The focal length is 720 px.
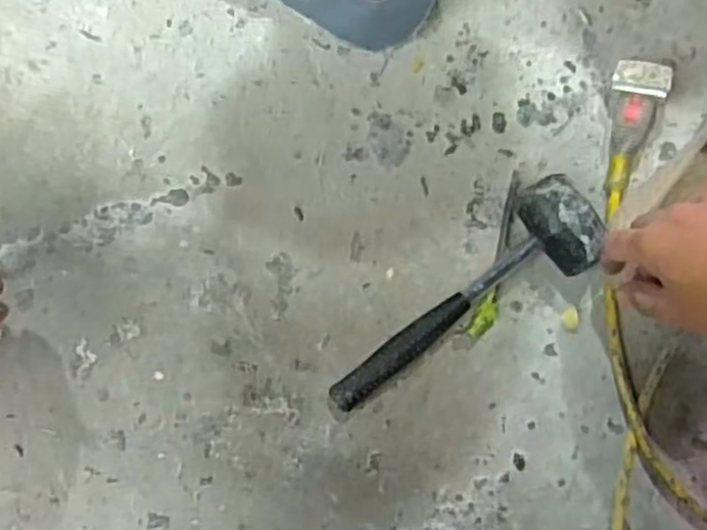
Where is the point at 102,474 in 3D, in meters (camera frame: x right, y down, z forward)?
(-0.186, 0.155, 0.541)

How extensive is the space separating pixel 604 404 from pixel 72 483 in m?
0.415

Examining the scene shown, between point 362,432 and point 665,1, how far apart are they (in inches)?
17.27

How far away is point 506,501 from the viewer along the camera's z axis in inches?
22.33

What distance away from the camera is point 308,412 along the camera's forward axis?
0.556 m

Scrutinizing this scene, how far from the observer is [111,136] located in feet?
1.807

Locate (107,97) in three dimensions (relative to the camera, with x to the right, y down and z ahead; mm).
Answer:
(-188, -129, 552)

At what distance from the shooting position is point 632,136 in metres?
0.566

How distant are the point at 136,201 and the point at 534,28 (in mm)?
352

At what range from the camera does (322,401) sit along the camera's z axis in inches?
21.92

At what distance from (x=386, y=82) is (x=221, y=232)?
17.9 cm

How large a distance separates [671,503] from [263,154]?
0.433 meters

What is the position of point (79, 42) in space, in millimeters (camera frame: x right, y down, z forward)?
(-210, -171, 553)

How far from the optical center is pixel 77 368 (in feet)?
1.777

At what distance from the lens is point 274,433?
55.3cm

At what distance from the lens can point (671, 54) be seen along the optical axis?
594 mm

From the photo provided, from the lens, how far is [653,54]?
1.945 ft

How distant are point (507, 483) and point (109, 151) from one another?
40.3cm
